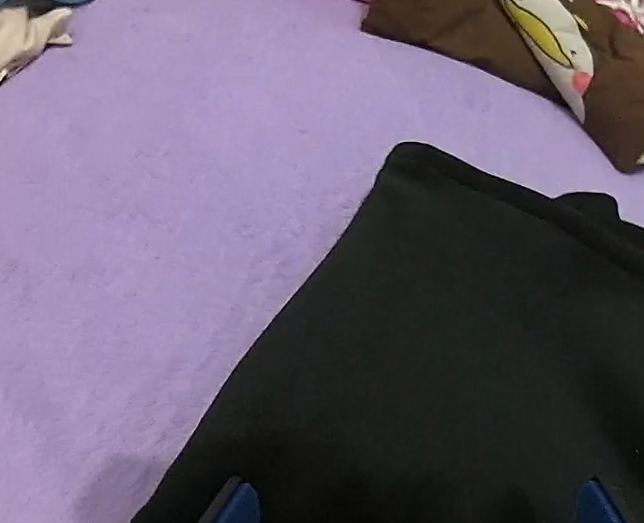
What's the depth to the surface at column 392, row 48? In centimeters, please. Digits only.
51.0
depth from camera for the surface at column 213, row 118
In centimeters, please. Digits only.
37.3
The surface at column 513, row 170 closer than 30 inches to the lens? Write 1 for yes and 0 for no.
1
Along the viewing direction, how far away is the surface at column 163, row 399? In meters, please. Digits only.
0.219
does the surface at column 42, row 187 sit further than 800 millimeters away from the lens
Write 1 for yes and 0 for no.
0
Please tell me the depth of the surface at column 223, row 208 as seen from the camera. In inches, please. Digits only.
12.1
